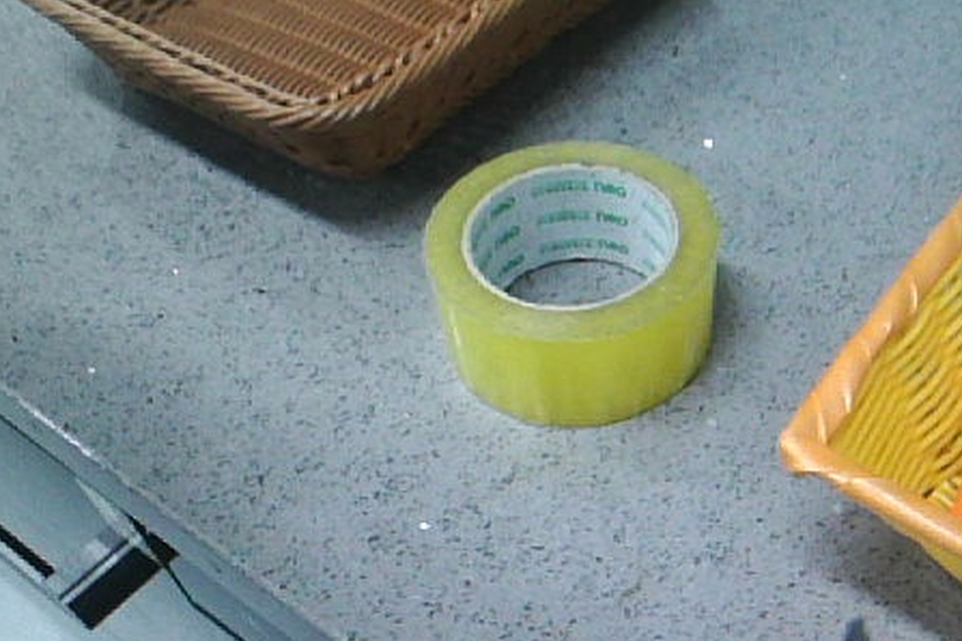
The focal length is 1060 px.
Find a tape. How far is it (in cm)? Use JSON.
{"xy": [539, 207], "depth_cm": 43.5}
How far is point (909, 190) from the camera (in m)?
0.479
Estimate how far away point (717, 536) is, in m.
0.371
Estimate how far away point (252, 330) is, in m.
0.442
